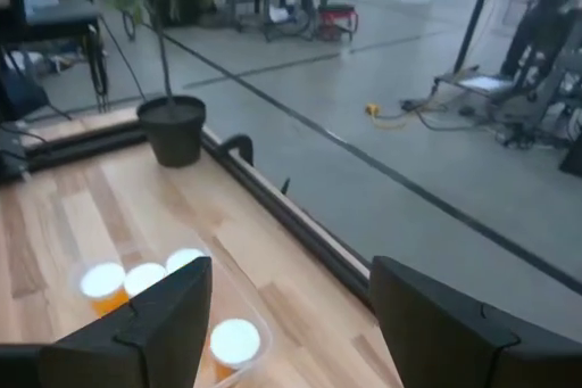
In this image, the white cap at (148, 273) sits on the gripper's left.
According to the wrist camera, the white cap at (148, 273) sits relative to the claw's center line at fifteen centimetres down.
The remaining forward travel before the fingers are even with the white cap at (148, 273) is twenty-four centimetres.
